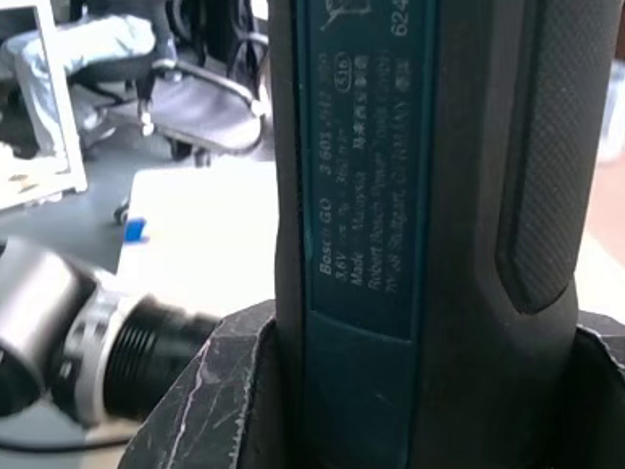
(1) Depth order question: does the surface at (551,464) come after the surface at (307,104) going away from the camera? Return a boolean.
Solution: true
(2) Guess how far the surface at (451,253) is from the lens. (Unit: centimeters)
Solution: 6.1
(3) is the surface at (446,243) further away than 3 cm from cam
Return a boolean.
Solution: true
(4) How far back from the lens is the surface at (567,460), in centimeters?
Solution: 8.0
